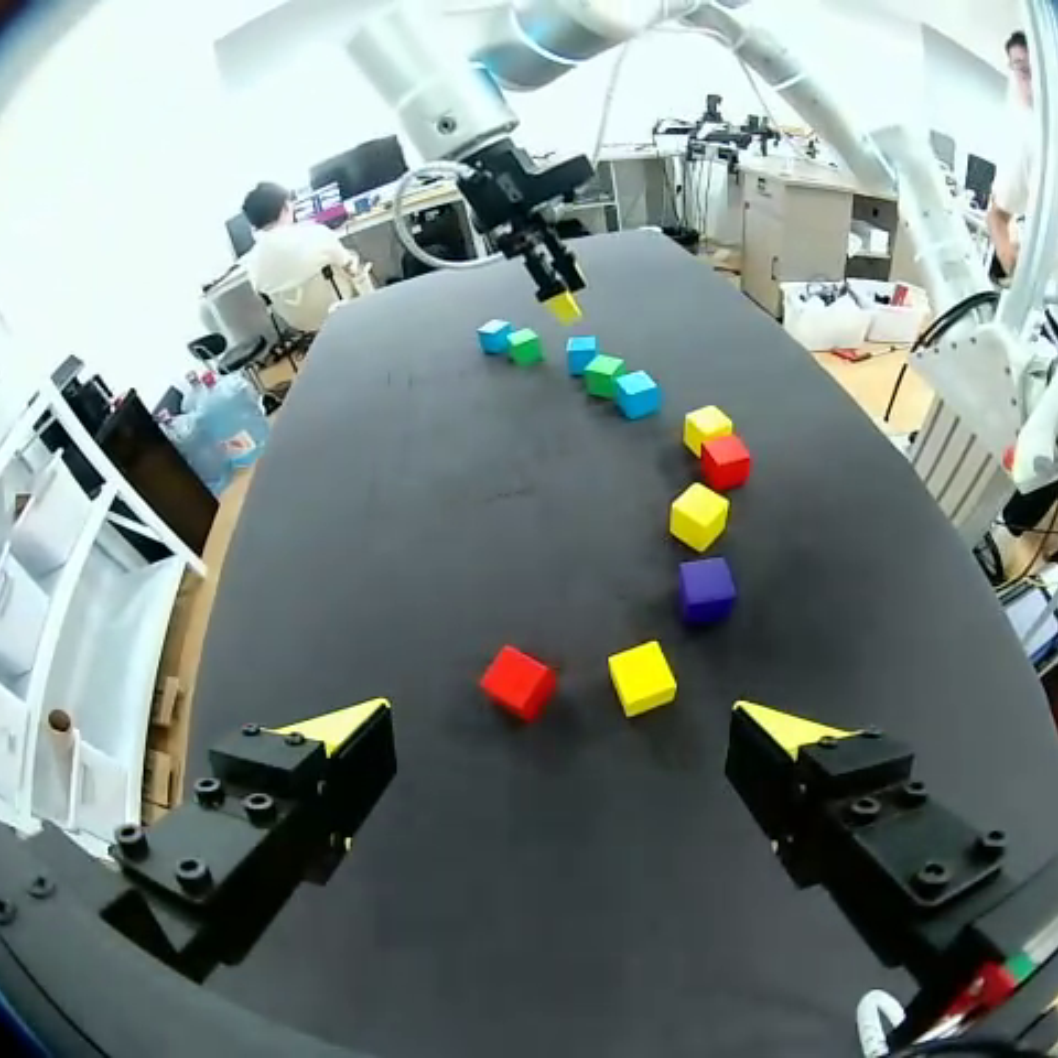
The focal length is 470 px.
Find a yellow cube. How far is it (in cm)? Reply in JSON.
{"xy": [642, 677], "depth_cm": 24.6}
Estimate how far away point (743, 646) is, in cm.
27.5
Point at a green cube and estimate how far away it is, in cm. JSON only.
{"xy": [605, 369], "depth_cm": 42.7}
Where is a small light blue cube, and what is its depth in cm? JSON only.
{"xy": [638, 395], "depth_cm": 40.0}
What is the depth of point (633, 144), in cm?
201.8
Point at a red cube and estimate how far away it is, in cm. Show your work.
Pixel: (516, 682)
Edges: (504, 706), (534, 659)
Size in pixels = sqrt((534 - 504)**2 + (706 - 659)**2) = 56 px
Physical size ~ 3.2 cm
Distance = focal length * physical size / size in pixels = 470 * 3.2 / 56 = 26.9 cm
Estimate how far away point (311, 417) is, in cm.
53.0
